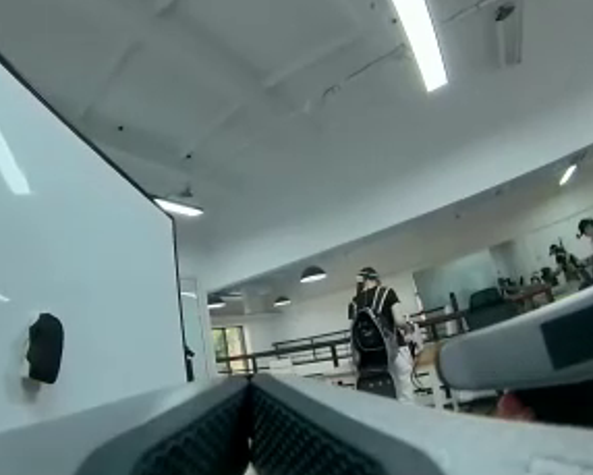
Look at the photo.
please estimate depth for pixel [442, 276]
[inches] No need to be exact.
approximately 185 in
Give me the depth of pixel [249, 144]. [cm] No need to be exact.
approximately 371 cm
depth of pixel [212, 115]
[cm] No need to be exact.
approximately 315 cm
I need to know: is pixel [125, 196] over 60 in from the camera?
no
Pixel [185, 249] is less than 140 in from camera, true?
no
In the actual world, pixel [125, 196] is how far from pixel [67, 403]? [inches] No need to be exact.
approximately 25 in
